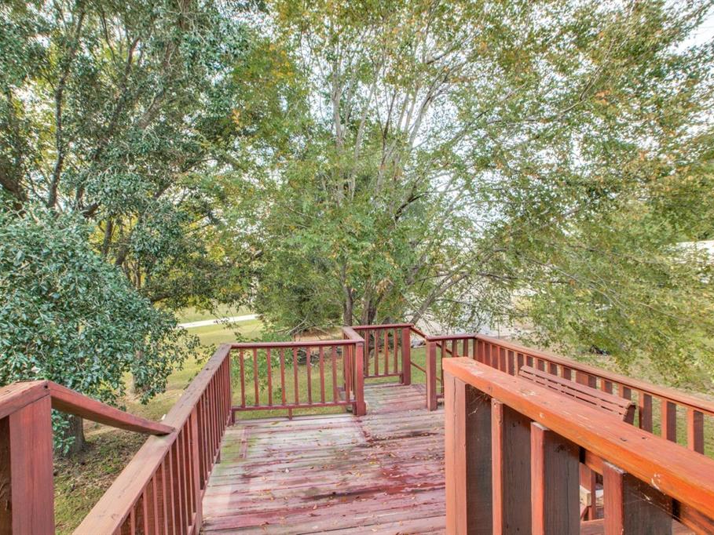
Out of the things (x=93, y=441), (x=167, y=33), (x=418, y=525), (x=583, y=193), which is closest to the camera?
(x=418, y=525)

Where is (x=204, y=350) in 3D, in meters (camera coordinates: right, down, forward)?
(-2.83, 1.53, 6.59)

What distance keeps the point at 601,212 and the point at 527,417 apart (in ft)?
17.8

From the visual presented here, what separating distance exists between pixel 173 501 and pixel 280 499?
1.09 metres

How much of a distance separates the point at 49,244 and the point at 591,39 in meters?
7.18

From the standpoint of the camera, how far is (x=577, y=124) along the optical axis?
17.0 ft

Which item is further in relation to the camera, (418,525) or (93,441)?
(93,441)

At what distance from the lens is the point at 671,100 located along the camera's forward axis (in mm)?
4993

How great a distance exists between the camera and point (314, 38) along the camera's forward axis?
5.64 meters

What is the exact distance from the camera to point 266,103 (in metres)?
5.80

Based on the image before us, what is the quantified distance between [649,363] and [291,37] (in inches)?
287

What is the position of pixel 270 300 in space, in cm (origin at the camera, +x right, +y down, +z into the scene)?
(-160, 60, 661)

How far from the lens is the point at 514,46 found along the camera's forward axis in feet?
18.4

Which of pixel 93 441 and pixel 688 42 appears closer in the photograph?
pixel 688 42

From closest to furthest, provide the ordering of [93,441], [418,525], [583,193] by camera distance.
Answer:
[418,525]
[583,193]
[93,441]

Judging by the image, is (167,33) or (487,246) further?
(487,246)

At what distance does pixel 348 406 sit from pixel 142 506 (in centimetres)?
347

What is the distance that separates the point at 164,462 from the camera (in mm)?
1440

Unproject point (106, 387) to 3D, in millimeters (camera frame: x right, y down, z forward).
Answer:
(-2680, 1287, 3748)

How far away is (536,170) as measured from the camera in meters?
5.25

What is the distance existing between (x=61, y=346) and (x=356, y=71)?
5393mm

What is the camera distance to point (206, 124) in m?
5.65

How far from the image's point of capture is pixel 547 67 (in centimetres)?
558
